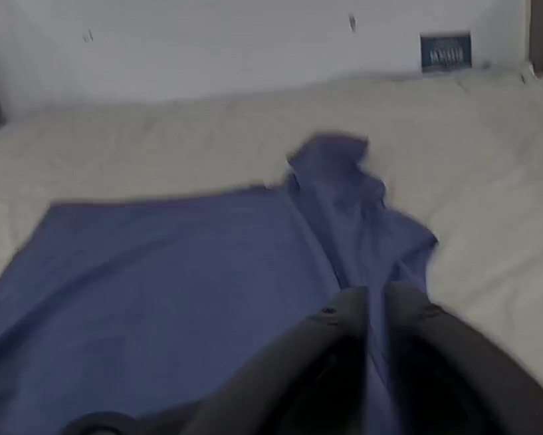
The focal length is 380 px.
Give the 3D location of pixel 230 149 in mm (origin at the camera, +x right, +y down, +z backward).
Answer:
(-83, -131, -756)

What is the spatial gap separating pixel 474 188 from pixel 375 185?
14.2 cm

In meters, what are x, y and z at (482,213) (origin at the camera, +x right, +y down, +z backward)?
(0.265, 0.004, -0.432)

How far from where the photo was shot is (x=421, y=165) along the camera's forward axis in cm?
55.8

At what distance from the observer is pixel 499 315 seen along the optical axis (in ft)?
1.051

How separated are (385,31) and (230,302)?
100.4 centimetres

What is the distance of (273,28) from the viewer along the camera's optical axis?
110.6cm

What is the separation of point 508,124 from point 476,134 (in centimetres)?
8.0

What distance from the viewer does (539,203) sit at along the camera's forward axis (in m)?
0.412

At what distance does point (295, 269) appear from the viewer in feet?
1.441

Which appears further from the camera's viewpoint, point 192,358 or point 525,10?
point 525,10

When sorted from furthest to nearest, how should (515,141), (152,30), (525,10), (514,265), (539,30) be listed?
1. (152,30)
2. (525,10)
3. (539,30)
4. (515,141)
5. (514,265)

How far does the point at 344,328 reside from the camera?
0.089 metres

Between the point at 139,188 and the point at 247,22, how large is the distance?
726 mm

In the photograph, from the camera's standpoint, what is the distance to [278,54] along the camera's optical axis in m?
1.151

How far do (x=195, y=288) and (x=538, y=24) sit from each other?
1107 mm

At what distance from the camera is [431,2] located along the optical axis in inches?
38.03

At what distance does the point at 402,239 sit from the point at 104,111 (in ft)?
3.708

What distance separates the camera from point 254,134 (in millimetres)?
804

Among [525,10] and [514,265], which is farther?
[525,10]

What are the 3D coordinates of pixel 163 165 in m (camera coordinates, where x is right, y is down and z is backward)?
(-0.217, -0.093, -0.747)

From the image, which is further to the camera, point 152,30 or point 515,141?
point 152,30

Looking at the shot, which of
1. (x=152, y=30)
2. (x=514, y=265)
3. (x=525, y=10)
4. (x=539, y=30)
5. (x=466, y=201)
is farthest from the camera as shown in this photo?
(x=152, y=30)
